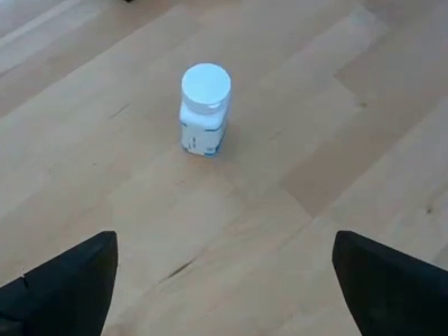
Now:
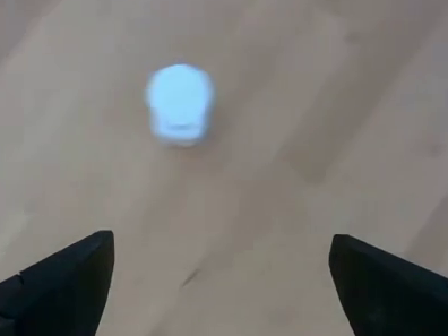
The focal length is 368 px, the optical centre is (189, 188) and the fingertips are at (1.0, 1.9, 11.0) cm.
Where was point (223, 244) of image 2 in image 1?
[216, 247]
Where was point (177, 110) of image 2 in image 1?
[202, 94]
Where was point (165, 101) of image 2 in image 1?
[195, 85]
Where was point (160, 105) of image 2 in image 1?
[189, 89]
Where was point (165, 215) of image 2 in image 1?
[168, 211]
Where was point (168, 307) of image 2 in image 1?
[148, 295]
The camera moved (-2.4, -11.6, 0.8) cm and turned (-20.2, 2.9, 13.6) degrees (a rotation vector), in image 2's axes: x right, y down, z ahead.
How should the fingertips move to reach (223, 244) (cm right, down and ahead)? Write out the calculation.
In image 1: (216, 247)
Lens distortion: small
Without the rotation = (216, 247) rotated by (20.2, -2.9, -13.6) degrees = (195, 111)
Parallax in y = 111 - 244 = -133 px
Pixels from centre = 111 - 188 = -77 px
Depth = (focal length * move down - pixels from centre * move ahead) / parallax = (368 * (-11.6) - (-77) * 0.8) / (-133) = (-4268.8 - (-61.6)) / (-133) = -4207.2 / (-133) = 31.6 cm
Right of the camera = (x - centre x) * depth / focal length = (223 - 189) * 31.6 / 368 = 2.9 cm
Down from the camera = (y - centre y) * depth / focal length = (244 - 188) * 31.6 / 368 = 4.8 cm
Offset = (right, down, depth) - fingertips = (2.9, 4.8, 31.6) - (1.0, 1.9, 11.0) = (1.9, 2.9, 20.6) cm
Is that point where the fingertips would close? no
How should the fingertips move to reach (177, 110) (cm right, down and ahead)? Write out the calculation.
In image 1: (202, 94)
Lens distortion: small
Without the rotation = (202, 94) rotated by (20.2, -2.9, -13.6) degrees = (140, -62)
Parallax in y = -62 - 110 = -172 px
Pixels from centre = -62 - 188 = -250 px
Depth = (focal length * move down - pixels from centre * move ahead) / parallax = (368 * (-11.6) - (-250) * 0.8) / (-172) = (-4268.8 - (-200)) / (-172) = -4068.8 / (-172) = 23.7 cm
Right of the camera = (x - centre x) * depth / focal length = (177 - 189) * 23.7 / 368 = -0.8 cm
Down from the camera = (y - centre y) * depth / focal length = (110 - 188) * 23.7 / 368 = -5.0 cm
Offset = (right, down, depth) - fingertips = (-0.8, -5.0, 23.7) - (1.0, 1.9, 11.0) = (-1.8, -6.9, 12.7) cm
Is that point where the fingertips would close? no
